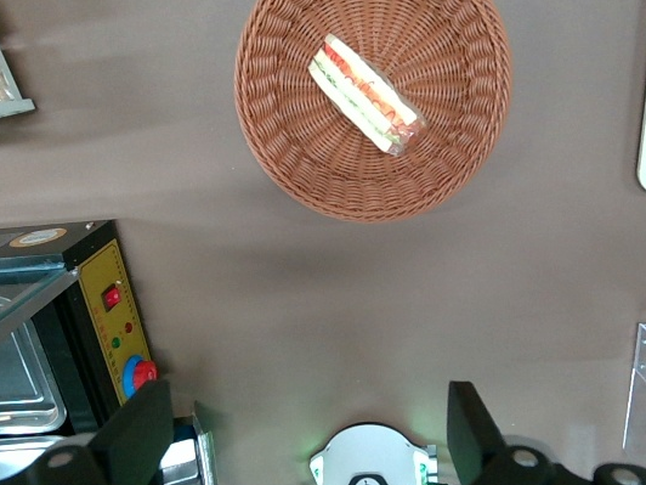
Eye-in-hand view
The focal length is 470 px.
The z-distance from the camera to the spot at pixel (530, 294) is 0.626 m.
The basket at pixel (372, 75) is at a depth of 0.455 m.
Straight-line distance, the basket at pixel (372, 75) to the spot at pixel (142, 144): 0.305 m.
Between the spot at pixel (606, 101) and the spot at pixel (307, 362), the more distant from the lens is the spot at pixel (307, 362).
Measured from the camera, the spot at pixel (537, 288) is 0.622 m away.
Between the spot at pixel (142, 144) and the spot at pixel (163, 361), the one closer to the camera is the spot at pixel (142, 144).
Seen from the camera, the spot at pixel (299, 323) lies at a depth of 0.670 m.
